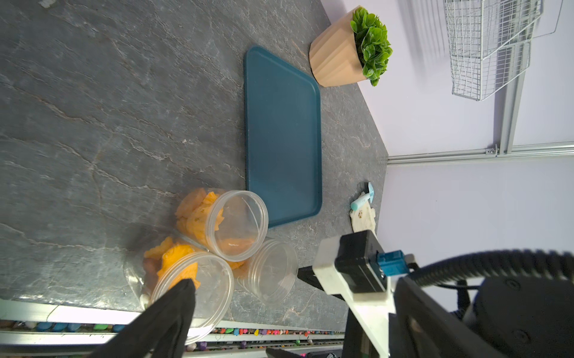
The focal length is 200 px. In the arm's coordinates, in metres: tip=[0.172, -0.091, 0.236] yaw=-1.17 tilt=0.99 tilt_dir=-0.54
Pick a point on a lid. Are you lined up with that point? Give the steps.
Lid: at (236, 240)
Where the gripper would land if lowered vertically: (144, 229)
Error right in the picture: about 0.042 m
Error up in the picture: about -0.001 m
Picture right, in the arm's axes = (cos(yaw), sin(yaw)) = (cos(-1.17), sin(-1.17)) = (0.390, -0.921)
Picture up, in the arm's axes = (-sin(yaw), cos(yaw)) = (0.921, 0.390)
Move = error right * picture right + error up * picture up = 0.042 * (0.390, -0.921) + (-0.001) * (0.921, 0.390) = (0.015, -0.039) m
Target = tip + move = (0.172, -0.091) + (0.015, -0.039) = (0.187, -0.130) m
Length of the move = sqrt(0.015^2 + (-0.039)^2) = 0.042 m
Lined up (within 0.02 m)? 0.042 >= 0.02, so no
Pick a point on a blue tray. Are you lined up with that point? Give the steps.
Blue tray: at (282, 91)
Where the gripper would land if lowered vertically: (144, 229)
Error right in the picture: about 0.221 m
Error up in the picture: about 0.225 m
Picture right, in the arm's axes = (cos(yaw), sin(yaw)) = (cos(-1.17), sin(-1.17)) = (0.390, -0.921)
Picture up, in the arm's axes = (-sin(yaw), cos(yaw)) = (0.921, 0.390)
Move = error right * picture right + error up * picture up = 0.221 * (0.390, -0.921) + 0.225 * (0.921, 0.390) = (0.293, -0.116) m
Target = tip + move = (0.172, -0.091) + (0.293, -0.116) = (0.465, -0.207) m
Length of the move = sqrt(0.293^2 + (-0.116)^2) = 0.315 m
Lined up (within 0.02 m)? 0.315 >= 0.02, so no
